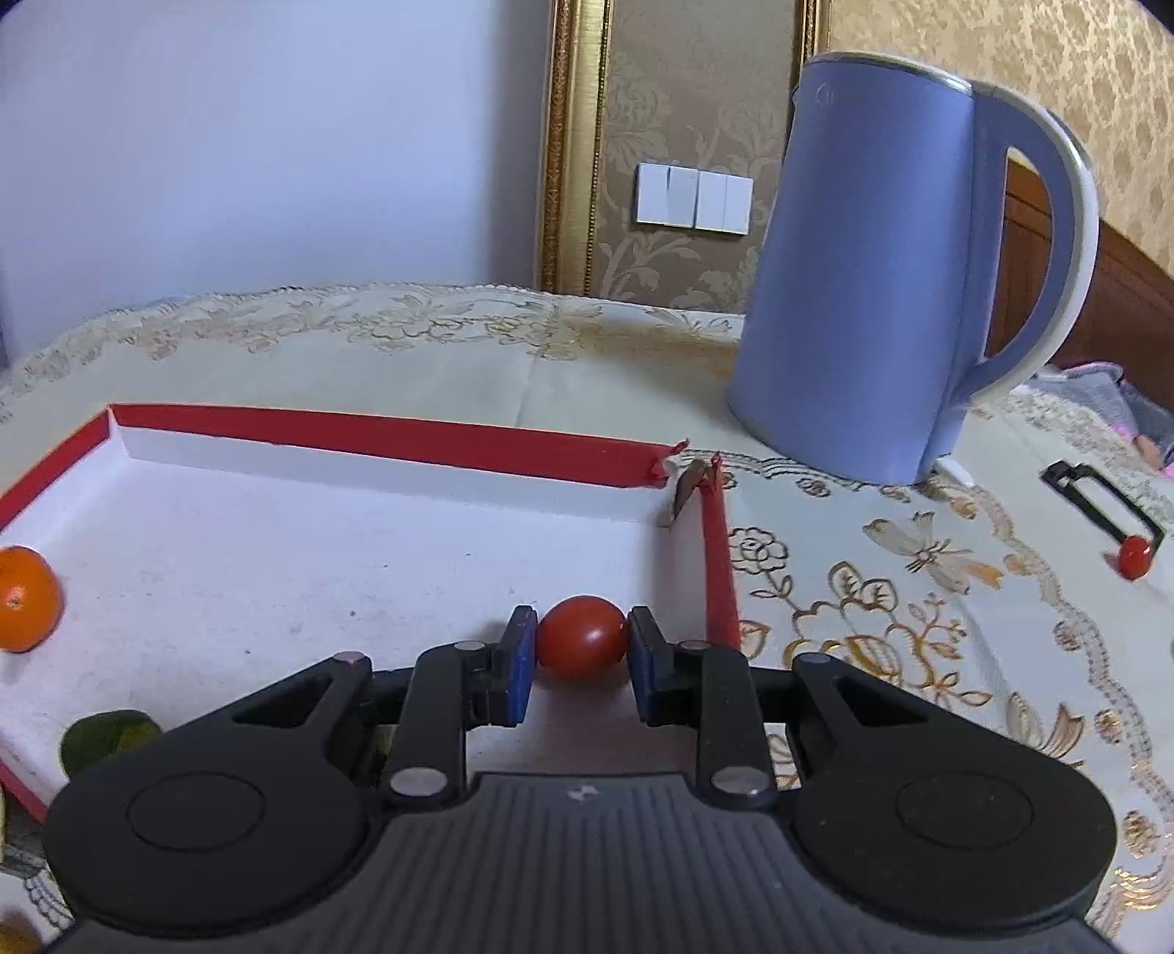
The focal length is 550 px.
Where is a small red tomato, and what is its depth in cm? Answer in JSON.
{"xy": [585, 630], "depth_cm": 12.7}
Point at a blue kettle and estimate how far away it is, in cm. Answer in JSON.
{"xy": [862, 365], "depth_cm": 24.1}
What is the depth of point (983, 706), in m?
0.148
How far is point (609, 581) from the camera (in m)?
0.192
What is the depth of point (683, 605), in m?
0.173
